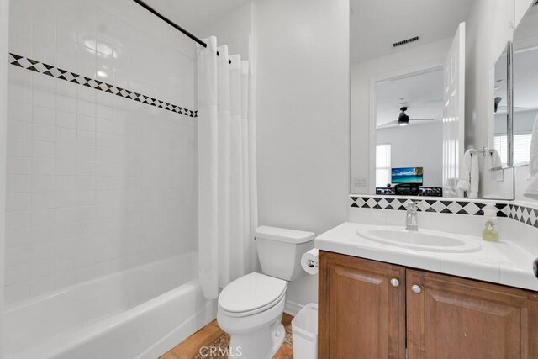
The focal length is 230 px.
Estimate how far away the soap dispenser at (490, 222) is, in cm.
111.0
